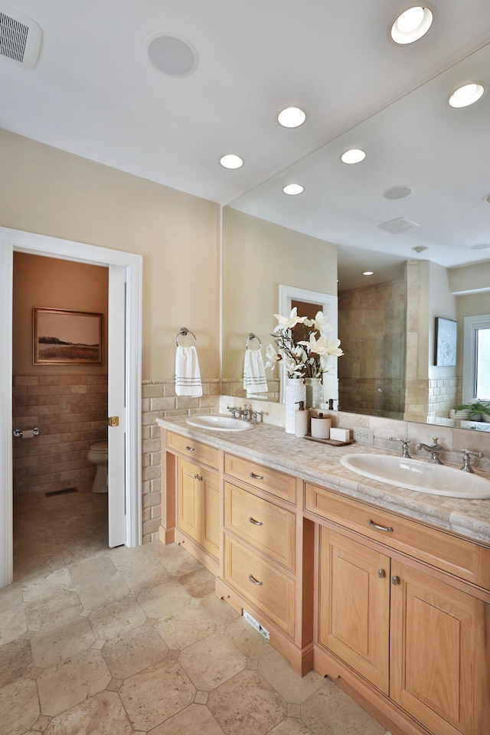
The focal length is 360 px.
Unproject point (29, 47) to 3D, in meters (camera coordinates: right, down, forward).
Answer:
(-0.95, -1.40, 1.57)

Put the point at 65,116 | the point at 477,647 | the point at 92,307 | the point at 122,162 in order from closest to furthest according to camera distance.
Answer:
the point at 477,647 → the point at 65,116 → the point at 122,162 → the point at 92,307

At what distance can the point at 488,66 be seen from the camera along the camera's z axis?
1.47 meters

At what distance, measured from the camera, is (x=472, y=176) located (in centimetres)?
155

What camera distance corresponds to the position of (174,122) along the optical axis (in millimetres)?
2023

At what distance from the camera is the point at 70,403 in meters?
3.83

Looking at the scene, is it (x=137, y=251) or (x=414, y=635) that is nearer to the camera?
(x=414, y=635)

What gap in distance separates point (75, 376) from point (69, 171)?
2.18 meters

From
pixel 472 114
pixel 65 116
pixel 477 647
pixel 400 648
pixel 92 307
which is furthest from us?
pixel 92 307

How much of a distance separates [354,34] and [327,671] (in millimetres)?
2630

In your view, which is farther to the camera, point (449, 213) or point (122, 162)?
point (122, 162)

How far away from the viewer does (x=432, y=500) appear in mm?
1118

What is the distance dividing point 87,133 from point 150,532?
2704 millimetres

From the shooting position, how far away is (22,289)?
3.55 metres

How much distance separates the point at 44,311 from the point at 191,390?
2057 mm

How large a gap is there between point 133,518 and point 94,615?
28.8 inches

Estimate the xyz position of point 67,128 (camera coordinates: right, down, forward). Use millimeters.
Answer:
(-1040, -1404, 2098)

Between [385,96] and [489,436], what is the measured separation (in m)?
1.70

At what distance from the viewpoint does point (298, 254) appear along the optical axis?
7.88 ft

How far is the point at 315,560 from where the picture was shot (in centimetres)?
152

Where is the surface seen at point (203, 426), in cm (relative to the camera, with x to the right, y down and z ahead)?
(-27, 38, 231)

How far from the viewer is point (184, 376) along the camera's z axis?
2.69 m

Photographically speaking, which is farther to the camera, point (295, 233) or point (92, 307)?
point (92, 307)
